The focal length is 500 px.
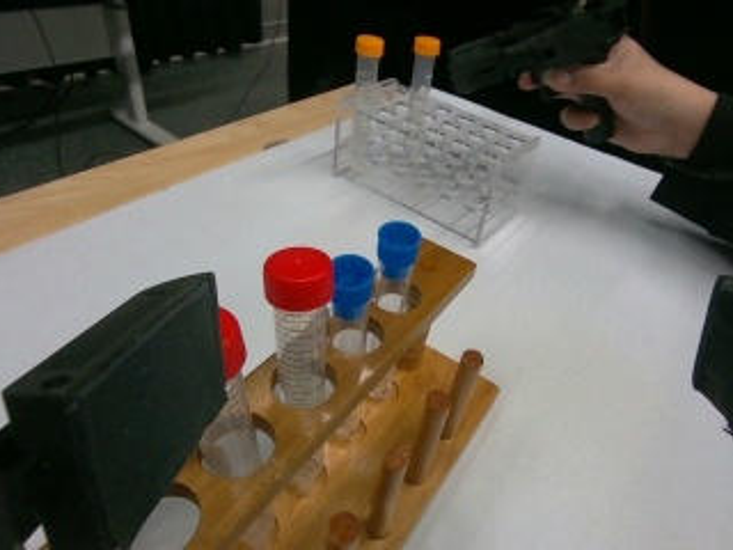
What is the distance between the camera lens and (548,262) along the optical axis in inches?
15.29

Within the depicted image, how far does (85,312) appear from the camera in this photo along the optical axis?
1.010ft

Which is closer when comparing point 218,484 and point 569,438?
point 218,484

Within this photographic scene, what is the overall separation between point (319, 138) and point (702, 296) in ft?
1.240

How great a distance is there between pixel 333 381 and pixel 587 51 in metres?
0.314

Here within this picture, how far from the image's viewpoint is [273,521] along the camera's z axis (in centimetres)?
20.5

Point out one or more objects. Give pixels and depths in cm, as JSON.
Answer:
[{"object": "wooden rack", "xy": [385, 422], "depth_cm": 24.7}]

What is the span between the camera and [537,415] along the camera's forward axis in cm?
27.5

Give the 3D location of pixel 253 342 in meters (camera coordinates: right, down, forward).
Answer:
(-0.066, 0.040, 0.301)

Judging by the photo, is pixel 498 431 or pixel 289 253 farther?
pixel 498 431

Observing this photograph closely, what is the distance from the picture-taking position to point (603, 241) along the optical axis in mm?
419

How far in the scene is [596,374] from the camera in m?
0.302

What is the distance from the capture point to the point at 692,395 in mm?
295

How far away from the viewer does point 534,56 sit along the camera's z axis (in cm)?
35.2

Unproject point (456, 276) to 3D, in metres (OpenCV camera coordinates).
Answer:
(0.042, 0.001, 0.229)

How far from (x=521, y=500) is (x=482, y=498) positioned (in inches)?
0.77

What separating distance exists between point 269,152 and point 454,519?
1.199 feet

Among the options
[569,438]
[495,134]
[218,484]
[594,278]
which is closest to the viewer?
[218,484]
